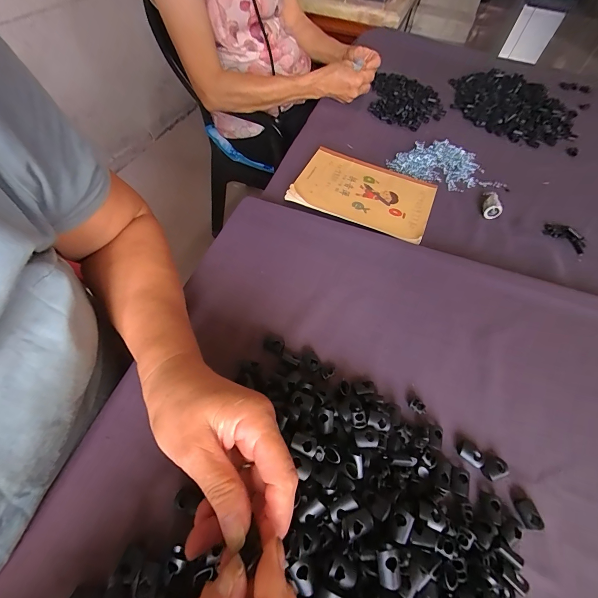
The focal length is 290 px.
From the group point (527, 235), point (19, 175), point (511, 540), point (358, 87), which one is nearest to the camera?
point (19, 175)

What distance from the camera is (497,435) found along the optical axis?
10.76 inches

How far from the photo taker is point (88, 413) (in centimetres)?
25.8

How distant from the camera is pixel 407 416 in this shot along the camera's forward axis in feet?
0.90

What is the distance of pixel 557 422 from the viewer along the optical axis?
0.29 m

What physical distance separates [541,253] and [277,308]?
411 millimetres

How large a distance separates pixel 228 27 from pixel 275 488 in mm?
798

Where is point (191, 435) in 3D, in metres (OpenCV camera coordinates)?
(-0.064, 0.081, 0.175)

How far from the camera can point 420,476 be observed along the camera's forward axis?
9.56 inches

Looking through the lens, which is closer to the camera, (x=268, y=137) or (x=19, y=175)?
(x=19, y=175)

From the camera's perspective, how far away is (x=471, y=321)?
0.33m

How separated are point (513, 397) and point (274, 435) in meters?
0.26

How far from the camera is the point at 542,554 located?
0.751 ft

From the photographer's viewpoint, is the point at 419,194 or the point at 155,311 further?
the point at 419,194

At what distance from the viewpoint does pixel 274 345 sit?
29.8 cm

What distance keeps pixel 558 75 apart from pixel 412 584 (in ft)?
4.38

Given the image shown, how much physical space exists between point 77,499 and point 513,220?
2.116 ft

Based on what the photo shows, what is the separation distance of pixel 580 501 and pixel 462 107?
2.464ft

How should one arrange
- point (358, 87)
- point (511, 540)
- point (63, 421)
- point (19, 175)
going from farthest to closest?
point (358, 87)
point (511, 540)
point (63, 421)
point (19, 175)

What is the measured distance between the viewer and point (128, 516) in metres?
0.22

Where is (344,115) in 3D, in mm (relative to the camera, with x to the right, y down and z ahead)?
(96, -392, 625)

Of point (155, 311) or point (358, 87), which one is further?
point (358, 87)

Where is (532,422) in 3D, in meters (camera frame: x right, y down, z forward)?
(0.226, 0.120, 0.284)
